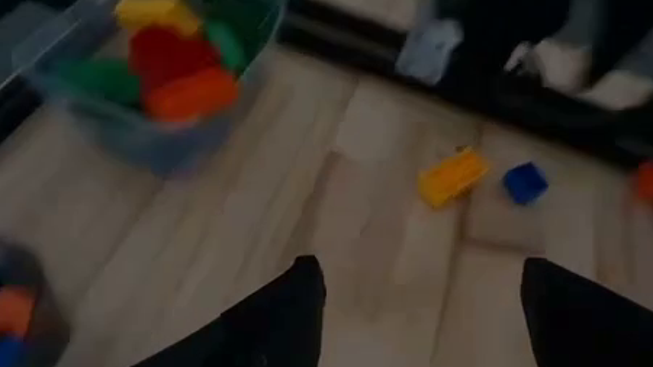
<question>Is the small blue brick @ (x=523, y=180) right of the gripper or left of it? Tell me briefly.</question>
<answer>My answer: right.</answer>
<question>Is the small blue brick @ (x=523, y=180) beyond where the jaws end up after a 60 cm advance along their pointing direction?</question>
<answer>No.</answer>
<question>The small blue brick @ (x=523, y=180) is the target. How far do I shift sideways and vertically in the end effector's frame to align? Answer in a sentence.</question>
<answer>It's 12.3 cm right and 8.3 cm down in the gripper's frame.</answer>
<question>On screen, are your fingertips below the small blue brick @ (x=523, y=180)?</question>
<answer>Yes.</answer>
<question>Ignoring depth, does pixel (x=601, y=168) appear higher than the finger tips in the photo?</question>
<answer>Yes.</answer>
